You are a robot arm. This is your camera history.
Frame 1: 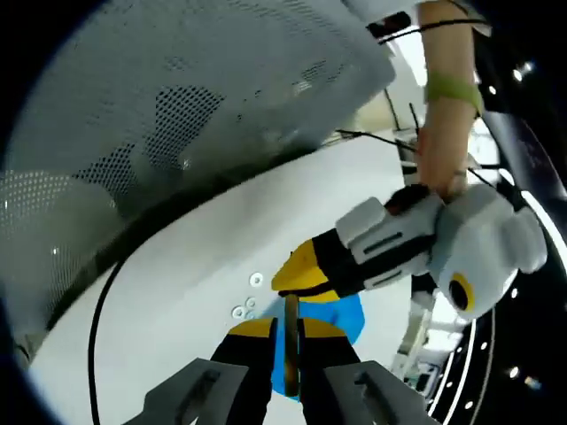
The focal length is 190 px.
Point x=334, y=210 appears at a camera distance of 290 mm.
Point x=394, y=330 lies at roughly 690 mm from the camera.
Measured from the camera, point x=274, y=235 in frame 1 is 211 mm away.
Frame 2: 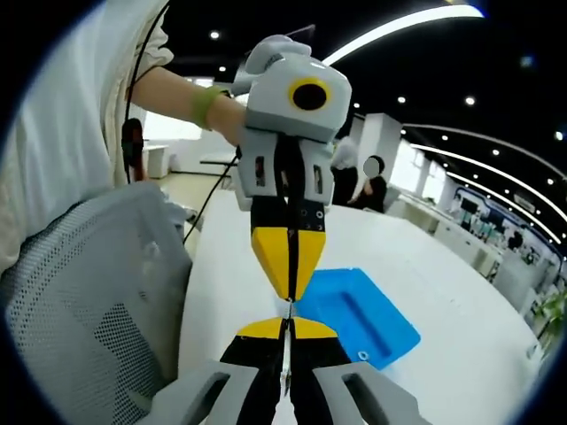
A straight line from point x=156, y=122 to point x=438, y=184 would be 8036 mm long.
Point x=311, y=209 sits 133 mm from the camera.
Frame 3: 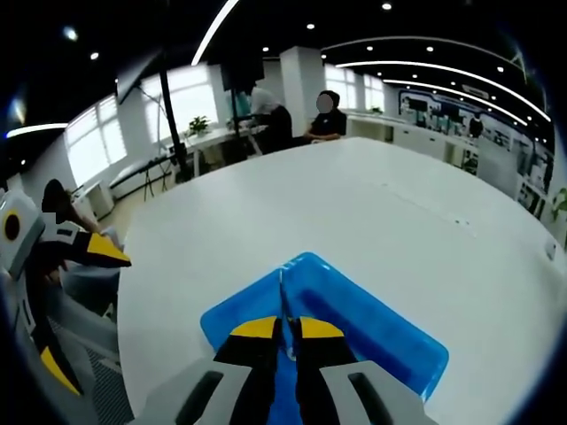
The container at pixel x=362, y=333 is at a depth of 146 mm.
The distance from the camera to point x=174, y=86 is 2497 mm.
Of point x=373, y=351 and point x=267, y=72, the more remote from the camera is point x=267, y=72.
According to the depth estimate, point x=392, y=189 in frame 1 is 520 mm from the camera.
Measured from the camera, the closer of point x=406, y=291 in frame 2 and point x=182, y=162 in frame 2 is point x=406, y=291 in frame 2.
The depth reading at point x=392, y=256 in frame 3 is 232 mm.
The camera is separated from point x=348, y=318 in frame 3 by 158 mm.
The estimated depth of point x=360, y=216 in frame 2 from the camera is 832 mm.
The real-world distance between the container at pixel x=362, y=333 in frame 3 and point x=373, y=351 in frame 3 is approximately 23 mm.
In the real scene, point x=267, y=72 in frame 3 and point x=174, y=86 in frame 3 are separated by 2164 mm, point to point.
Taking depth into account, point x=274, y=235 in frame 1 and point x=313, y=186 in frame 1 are 94 mm apart.
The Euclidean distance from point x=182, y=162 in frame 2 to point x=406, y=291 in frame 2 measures 4485 mm.
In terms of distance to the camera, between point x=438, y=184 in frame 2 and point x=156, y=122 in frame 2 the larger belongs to point x=438, y=184 in frame 2.
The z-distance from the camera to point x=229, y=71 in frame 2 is 2992 mm.
